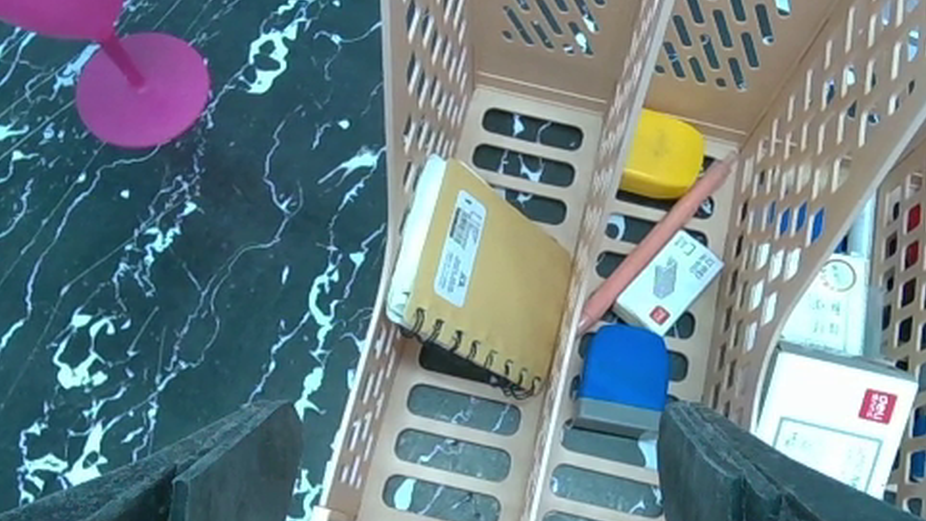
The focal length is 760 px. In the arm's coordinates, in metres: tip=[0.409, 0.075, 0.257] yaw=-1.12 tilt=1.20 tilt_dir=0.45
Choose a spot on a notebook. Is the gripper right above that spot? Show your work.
Notebook: at (479, 275)
Where the gripper would land: (474, 515)
Offset right in the picture ≈ 0.001 m
Offset up in the picture ≈ 0.102 m
Picture right, in the arm's axes = (cos(yaw), sin(yaw)) = (cos(-1.12), sin(-1.12)) = (0.436, -0.900)
Picture up, in the arm's axes = (-sin(yaw), cos(yaw)) = (0.900, 0.436)
Move = offset right × picture right + offset up × picture up = 0.001 × (0.436, -0.900) + 0.102 × (0.900, 0.436) = (0.092, 0.044) m
New position = tip + move = (0.409, 0.075) + (0.092, 0.044) = (0.501, 0.119) m
Distance to move = √(0.092² + 0.044²) = 0.102 m
Lined up (within 0.02 m)? 0.102 ≥ 0.02, so no
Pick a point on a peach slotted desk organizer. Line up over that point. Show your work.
Peach slotted desk organizer: at (898, 33)
Where the gripper would land: (474, 515)
Offset right in the picture ≈ 0.138 m
Offset up in the picture ≈ 0.138 m
Picture right, in the arm's axes = (cos(yaw), sin(yaw)) = (cos(-1.12), sin(-1.12)) = (0.436, -0.900)
Picture up, in the arm's axes = (-sin(yaw), cos(yaw)) = (0.900, 0.436)
Move = offset right × picture right + offset up × picture up = 0.138 × (0.436, -0.900) + 0.138 × (0.900, 0.436) = (0.184, -0.064) m
New position = tip + move = (0.409, 0.075) + (0.184, -0.064) = (0.593, 0.011) m
Distance to move = √(0.184² + (-0.064)²) = 0.195 m
Lined up already (within 0.02 m)? 0.195 ≥ 0.02, so no
